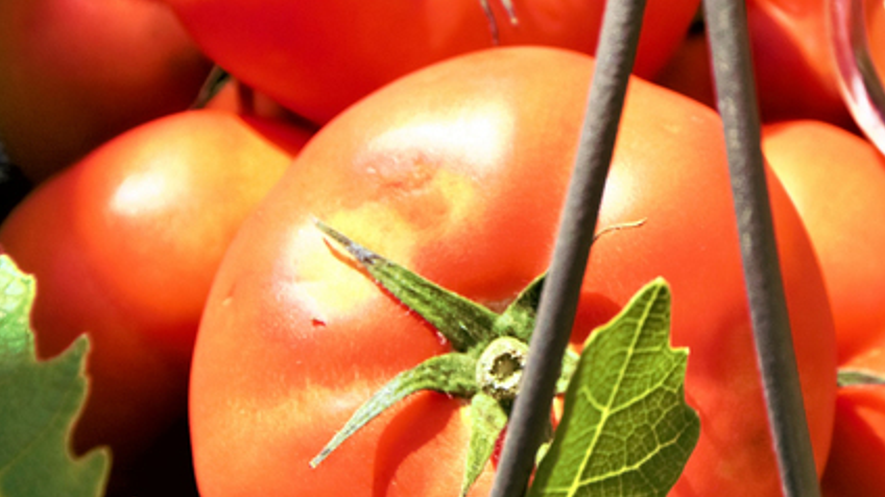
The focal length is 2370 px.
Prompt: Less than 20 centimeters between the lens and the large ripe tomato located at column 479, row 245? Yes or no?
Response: no

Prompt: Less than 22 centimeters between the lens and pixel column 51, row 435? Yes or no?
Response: no

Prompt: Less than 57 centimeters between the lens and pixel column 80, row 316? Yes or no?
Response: yes

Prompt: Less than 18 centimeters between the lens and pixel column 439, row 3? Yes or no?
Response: no

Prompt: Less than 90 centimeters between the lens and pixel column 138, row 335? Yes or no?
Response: yes

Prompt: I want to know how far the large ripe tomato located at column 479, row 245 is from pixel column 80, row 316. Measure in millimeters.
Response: 79 millimeters

